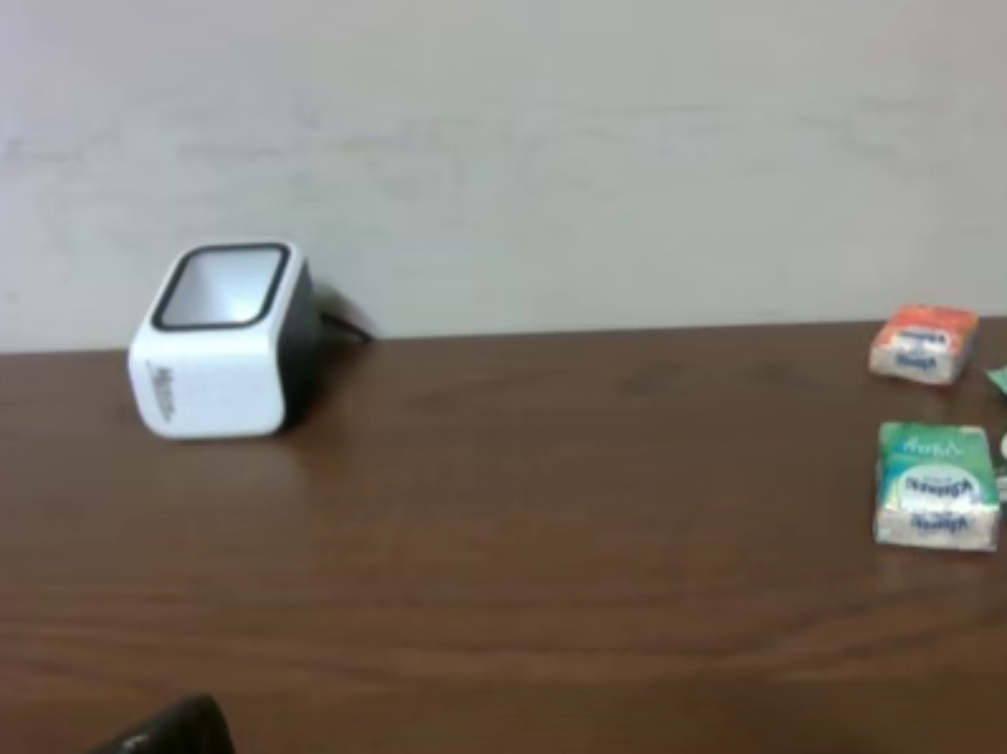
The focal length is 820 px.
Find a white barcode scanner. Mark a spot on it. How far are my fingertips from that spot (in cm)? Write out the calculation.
Where the fingertips would meet: pixel (626, 753), depth ≈ 9.5 cm
White barcode scanner: pixel (226, 340), depth ≈ 46.9 cm
Forward = object depth - fingertip depth = 46.9 - 9.5 = 37.4 cm
Right of the fingertips ≈ -23.0 cm
Down from the fingertips ≈ -9.9 cm
Distance = sqrt(forward^2 + right^2 + down^2) = sqrt(37.4^2 + (-23.0)^2 + (-9.9)^2) = 45.0 cm
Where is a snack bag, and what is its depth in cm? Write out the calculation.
Pixel: (924, 340)
Edges: (878, 334), (968, 351)
Size in pixels = sqrt((968 - 878)^2 + (351 - 334)^2) = 92 px
Physical size ≈ 5.6 cm
Distance from the camera = focal length * physical size / size in pixels = 820 * 5.6 / 92 = 49.9 cm
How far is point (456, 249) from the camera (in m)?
0.586
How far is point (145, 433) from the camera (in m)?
0.507
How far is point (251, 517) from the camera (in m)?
0.425
